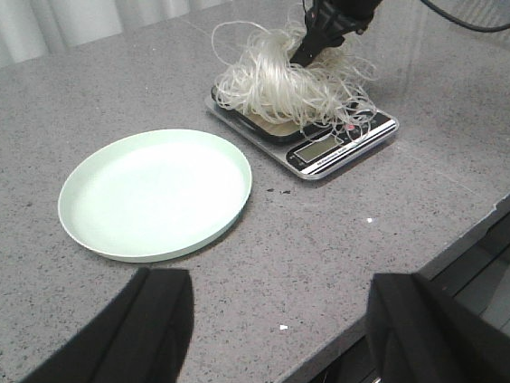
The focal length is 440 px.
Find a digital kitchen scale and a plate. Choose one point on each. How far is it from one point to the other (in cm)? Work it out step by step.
Digital kitchen scale: at (310, 154), depth ≈ 46.0 cm
Plate: at (153, 196), depth ≈ 44.2 cm
Gap across the image ≈ 16.4 cm
Depth gap = 46.0 − 44.2 = 1.8 cm
Distance = √(gap across the image² + depth gap²) = √(16.4² + 1.8²) = 16.5 cm
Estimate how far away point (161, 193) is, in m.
0.45
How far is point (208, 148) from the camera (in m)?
0.49
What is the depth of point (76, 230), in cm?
39.5
